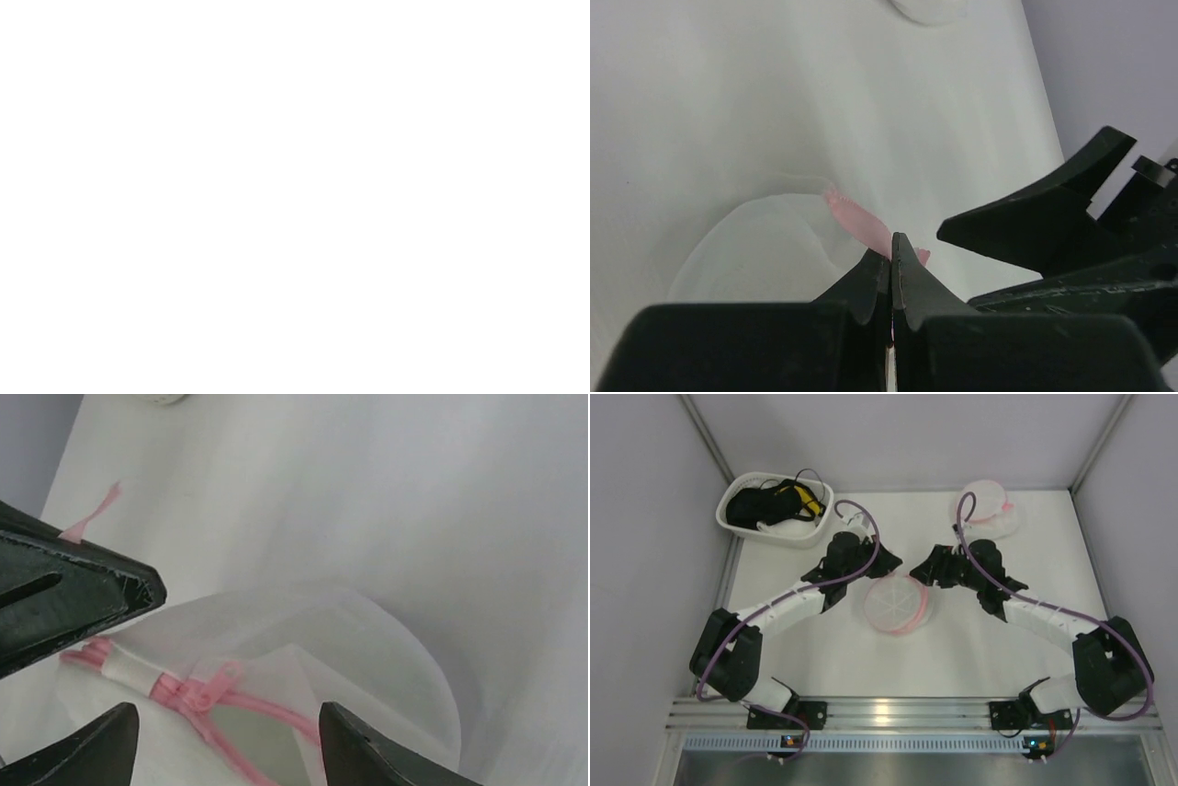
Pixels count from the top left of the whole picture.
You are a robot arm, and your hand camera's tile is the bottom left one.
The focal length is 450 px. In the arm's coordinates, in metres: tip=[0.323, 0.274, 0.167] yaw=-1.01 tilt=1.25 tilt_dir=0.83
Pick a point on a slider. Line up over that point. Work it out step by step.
Slider: at (197, 693)
Where the gripper would land: (389, 742)
Offset right in the picture ≈ -0.015 m
Offset up in the picture ≈ 0.008 m
Picture right, in the arm's axes = (cos(yaw), sin(yaw)) = (cos(-1.01), sin(-1.01)) = (0.532, -0.847)
Picture up, in the arm's axes = (-sin(yaw), cos(yaw)) = (0.847, 0.532)
Move = offset right * picture right + offset up * picture up = -0.015 * (0.532, -0.847) + 0.008 * (0.847, 0.532) = (-0.001, 0.017) m
New position = tip + move = (0.323, 0.274) + (-0.001, 0.017) = (0.322, 0.291) m
Length of the move = sqrt((-0.001)^2 + 0.017^2) = 0.017 m
Lined up to begin with (within 0.02 m)? 0.017 < 0.02, so yes
